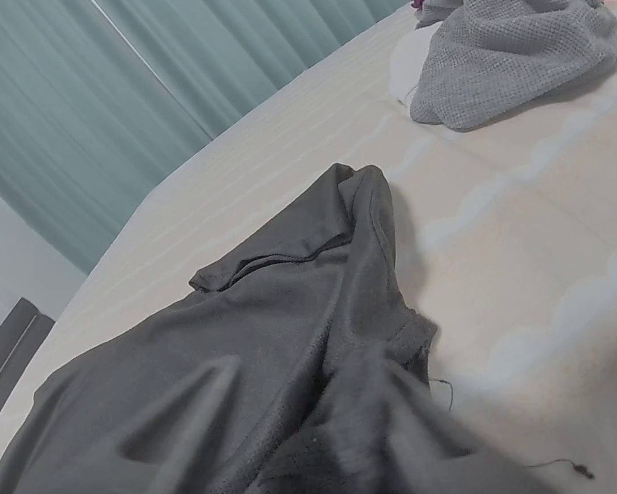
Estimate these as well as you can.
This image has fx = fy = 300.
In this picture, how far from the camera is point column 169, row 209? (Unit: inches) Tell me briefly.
Around 25.1 inches.
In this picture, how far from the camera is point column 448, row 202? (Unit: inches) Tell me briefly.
Around 6.4 inches.
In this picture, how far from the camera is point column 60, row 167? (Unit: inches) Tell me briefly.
Around 56.9 inches.
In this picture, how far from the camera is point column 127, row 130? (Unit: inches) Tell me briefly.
Around 53.1 inches.
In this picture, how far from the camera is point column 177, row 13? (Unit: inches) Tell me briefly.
Around 39.8 inches.
